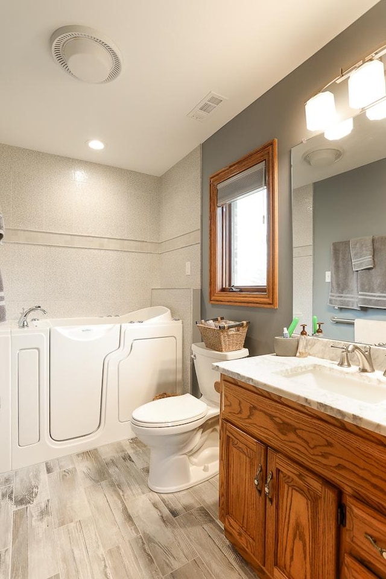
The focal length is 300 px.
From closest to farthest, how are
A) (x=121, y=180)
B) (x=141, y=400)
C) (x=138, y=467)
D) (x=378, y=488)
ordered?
1. (x=378, y=488)
2. (x=138, y=467)
3. (x=141, y=400)
4. (x=121, y=180)

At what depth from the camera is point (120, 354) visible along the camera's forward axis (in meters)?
2.33

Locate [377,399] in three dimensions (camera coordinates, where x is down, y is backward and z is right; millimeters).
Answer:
(402, -1114, 676)

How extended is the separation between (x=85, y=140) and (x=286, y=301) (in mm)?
2096

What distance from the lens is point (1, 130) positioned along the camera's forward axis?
2.39m

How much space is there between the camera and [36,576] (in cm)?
120

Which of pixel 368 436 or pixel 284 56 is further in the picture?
pixel 284 56

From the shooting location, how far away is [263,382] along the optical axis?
1085mm

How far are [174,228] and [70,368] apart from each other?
1.60m

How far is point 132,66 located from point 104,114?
1.76 ft

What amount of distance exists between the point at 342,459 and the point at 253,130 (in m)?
1.91

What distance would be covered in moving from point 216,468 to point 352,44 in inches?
93.5

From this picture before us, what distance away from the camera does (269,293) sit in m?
1.84

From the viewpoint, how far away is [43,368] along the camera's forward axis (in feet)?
6.79

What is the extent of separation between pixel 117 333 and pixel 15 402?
2.58ft

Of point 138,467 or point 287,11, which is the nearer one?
point 287,11

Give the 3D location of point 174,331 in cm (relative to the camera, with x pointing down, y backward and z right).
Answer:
(35, -258, -16)

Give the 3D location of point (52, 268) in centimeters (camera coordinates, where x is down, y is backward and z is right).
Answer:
(-19, -279, -128)

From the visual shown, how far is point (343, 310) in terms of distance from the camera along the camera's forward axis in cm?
142

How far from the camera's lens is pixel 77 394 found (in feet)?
7.18

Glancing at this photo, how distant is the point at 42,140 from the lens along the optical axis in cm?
255

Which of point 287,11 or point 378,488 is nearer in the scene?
point 378,488

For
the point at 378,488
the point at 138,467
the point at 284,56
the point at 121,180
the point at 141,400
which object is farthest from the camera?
the point at 121,180
